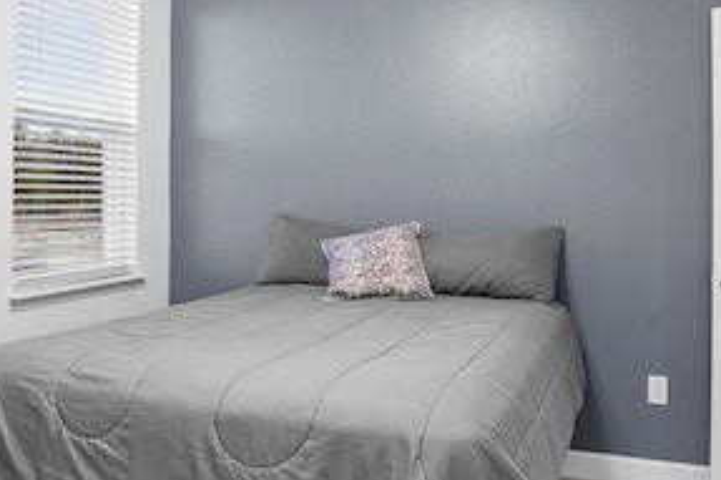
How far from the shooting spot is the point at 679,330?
11.1 feet

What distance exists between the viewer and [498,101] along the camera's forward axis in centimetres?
358

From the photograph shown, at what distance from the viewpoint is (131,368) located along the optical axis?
1.85 m

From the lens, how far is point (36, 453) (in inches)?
72.1

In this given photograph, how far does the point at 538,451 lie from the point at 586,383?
5.16ft

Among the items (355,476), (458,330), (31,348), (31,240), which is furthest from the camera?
(31,240)

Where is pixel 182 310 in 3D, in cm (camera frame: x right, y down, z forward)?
(-67, 26, 277)

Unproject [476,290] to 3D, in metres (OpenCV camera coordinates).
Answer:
(0.47, 0.21, 3.30)

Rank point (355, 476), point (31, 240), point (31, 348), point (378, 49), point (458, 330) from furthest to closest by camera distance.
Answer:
point (378, 49), point (31, 240), point (458, 330), point (31, 348), point (355, 476)

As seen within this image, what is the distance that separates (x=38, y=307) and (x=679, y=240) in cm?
274

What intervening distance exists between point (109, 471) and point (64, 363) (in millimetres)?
322

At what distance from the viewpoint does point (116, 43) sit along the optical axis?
3.66 metres

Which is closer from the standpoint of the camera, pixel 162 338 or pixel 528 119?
pixel 162 338

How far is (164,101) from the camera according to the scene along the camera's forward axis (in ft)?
13.3

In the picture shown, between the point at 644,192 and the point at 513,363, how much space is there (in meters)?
1.59

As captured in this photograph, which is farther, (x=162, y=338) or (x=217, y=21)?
(x=217, y=21)

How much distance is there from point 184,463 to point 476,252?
194 cm

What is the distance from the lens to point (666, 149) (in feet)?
11.1

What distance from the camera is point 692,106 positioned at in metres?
3.33

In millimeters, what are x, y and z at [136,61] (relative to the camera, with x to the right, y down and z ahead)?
(-1176, -936, 3813)

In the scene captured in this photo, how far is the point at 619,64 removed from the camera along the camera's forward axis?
341 cm

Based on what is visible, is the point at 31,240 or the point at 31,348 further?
the point at 31,240

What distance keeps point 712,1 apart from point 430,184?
1.39 meters
